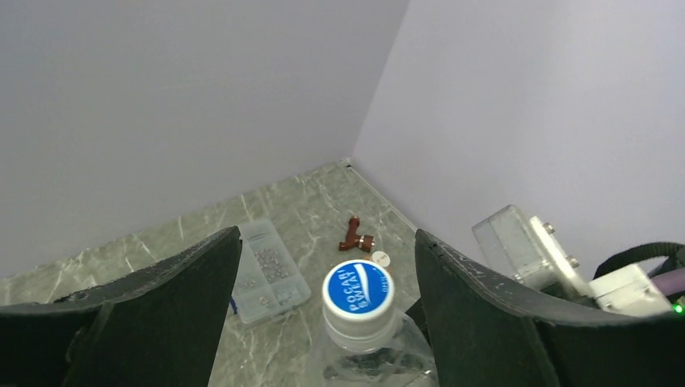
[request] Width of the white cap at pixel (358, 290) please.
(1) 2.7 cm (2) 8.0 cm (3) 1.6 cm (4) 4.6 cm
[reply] (1)
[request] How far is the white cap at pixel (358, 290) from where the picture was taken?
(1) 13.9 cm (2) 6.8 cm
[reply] (1)
